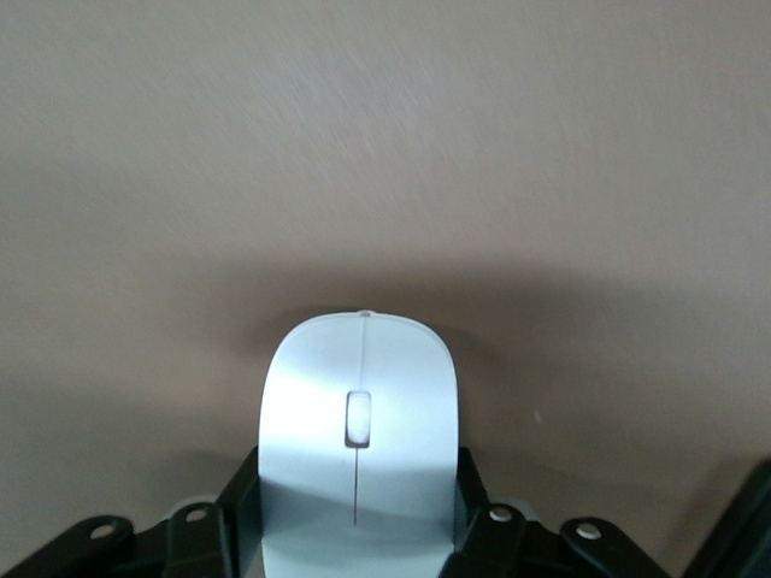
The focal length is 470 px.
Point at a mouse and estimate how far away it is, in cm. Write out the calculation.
Pixel: (357, 442)
Endpoints: (258, 444), (458, 444)
Apparent span = 458 − 258 = 200 px
Physical span ≈ 5.8 cm
Depth = focal length × physical span ÷ apparent span = 470 × 5.8 ÷ 200 = 13.6 cm
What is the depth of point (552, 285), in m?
0.148
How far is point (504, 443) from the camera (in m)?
0.159
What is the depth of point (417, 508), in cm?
13.4
